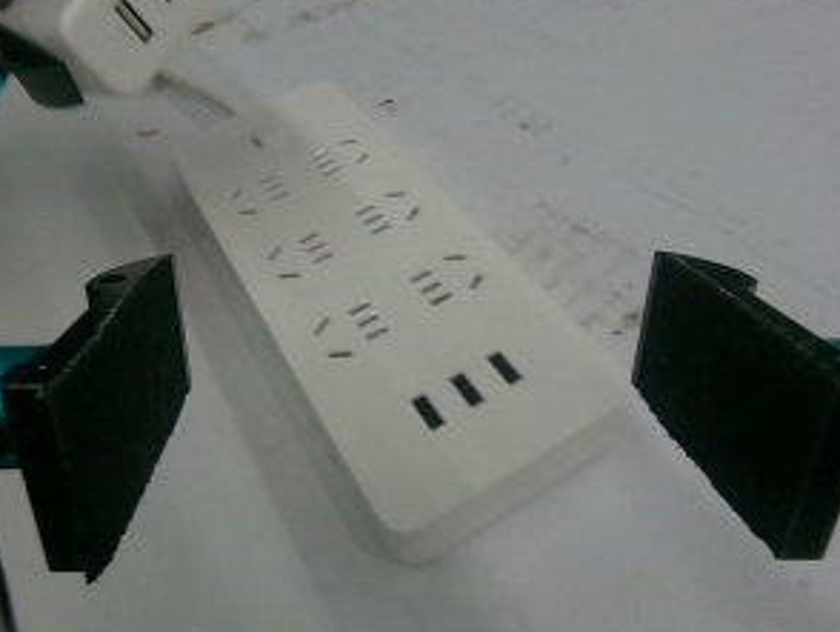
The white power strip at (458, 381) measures 0.083 metres across.
